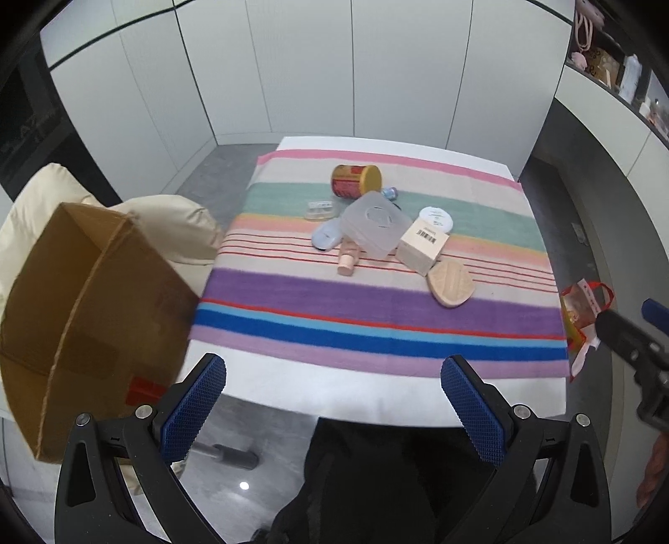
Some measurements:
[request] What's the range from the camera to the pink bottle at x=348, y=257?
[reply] 33.5 centimeters
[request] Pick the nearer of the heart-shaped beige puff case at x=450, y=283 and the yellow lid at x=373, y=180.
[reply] The heart-shaped beige puff case
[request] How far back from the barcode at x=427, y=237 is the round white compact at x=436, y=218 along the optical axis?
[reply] 5.3 centimeters
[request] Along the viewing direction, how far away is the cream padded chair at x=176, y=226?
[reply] 36.8 centimeters
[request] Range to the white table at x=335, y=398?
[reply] 26.7 centimeters
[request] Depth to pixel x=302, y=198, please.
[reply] 41.6 centimeters
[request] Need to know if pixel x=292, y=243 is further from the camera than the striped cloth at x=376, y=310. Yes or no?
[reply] Yes
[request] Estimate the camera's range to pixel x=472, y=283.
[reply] 30.9 centimeters
